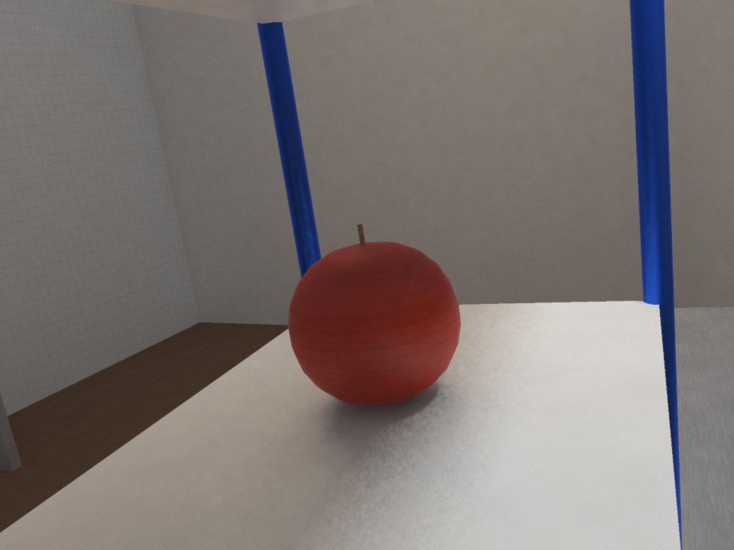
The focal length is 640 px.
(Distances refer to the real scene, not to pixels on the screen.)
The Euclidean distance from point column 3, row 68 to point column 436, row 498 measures 379 centimetres.
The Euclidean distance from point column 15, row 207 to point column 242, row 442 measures 356 centimetres.
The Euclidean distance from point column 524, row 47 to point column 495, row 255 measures 103 centimetres.
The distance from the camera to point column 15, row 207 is 334 centimetres.
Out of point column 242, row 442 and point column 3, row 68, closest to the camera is point column 242, row 442.
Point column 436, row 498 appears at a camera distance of 23 centimetres.
